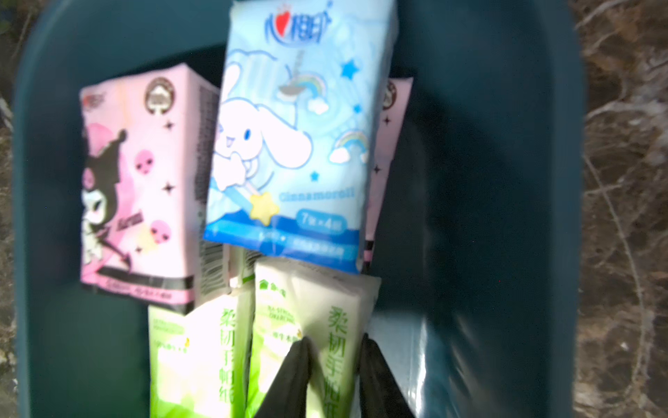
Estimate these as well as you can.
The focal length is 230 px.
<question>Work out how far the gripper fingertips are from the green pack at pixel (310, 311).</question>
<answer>2.2 centimeters</answer>
